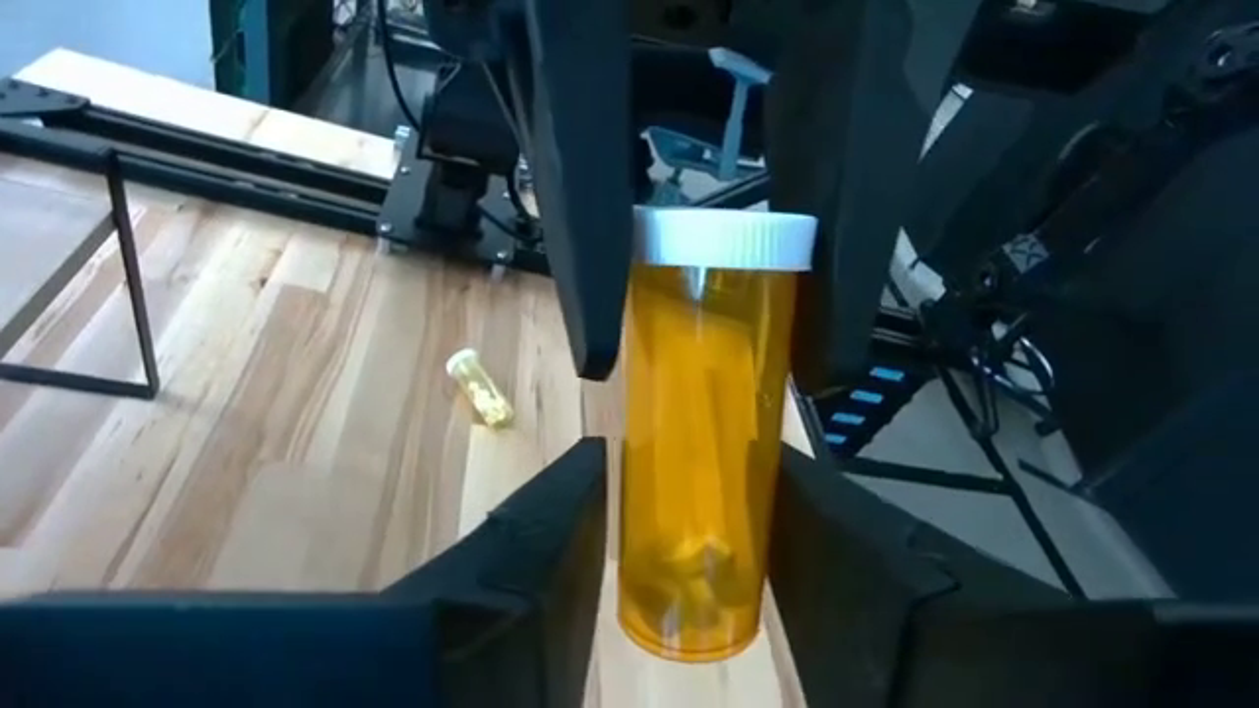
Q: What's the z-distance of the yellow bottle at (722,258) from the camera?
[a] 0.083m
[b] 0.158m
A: a
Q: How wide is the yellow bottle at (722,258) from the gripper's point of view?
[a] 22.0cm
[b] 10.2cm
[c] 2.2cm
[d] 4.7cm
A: c
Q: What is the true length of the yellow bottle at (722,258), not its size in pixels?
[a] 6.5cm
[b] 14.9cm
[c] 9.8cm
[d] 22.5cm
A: a
